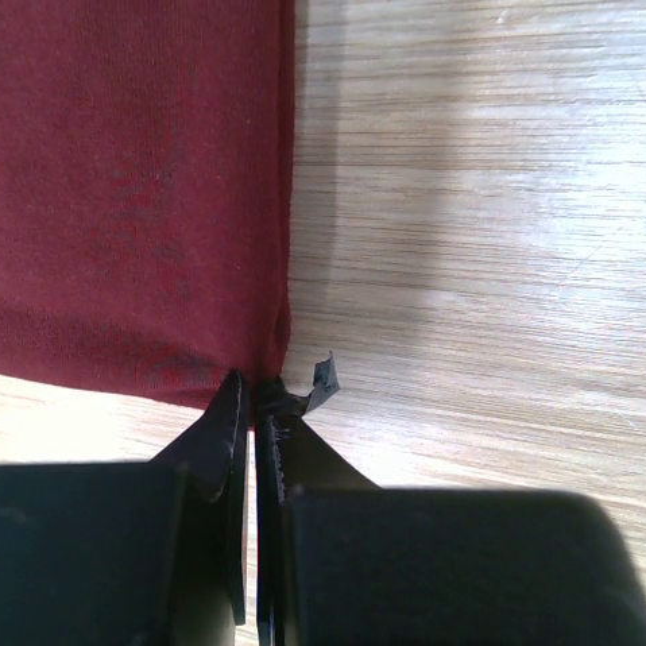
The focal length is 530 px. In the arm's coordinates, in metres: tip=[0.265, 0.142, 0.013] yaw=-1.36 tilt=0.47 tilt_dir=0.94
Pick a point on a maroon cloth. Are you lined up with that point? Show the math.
Maroon cloth: pixel (61, 171)
Spot straight below the gripper: (260, 378)
Gap right in the image ≈ -0.054 m
Gap up in the image ≈ 0.055 m
Image right, in the arm's axes = (cos(yaw), sin(yaw)) = (cos(-1.36), sin(-1.36)) = (0.209, -0.978)
Image up, in the arm's axes = (-sin(yaw), cos(yaw)) = (0.978, 0.209)
Move = gap right × image right + gap up × image up = -0.054 × (0.209, -0.978) + 0.055 × (0.978, 0.209) = (0.043, 0.064) m
Target = tip + move = (0.265, 0.142) + (0.043, 0.064) = (0.308, 0.206) m
Distance to move = √(0.043² + 0.064²) = 0.077 m
Lined up (within 0.02 m)? 0.077 ≥ 0.02, so no
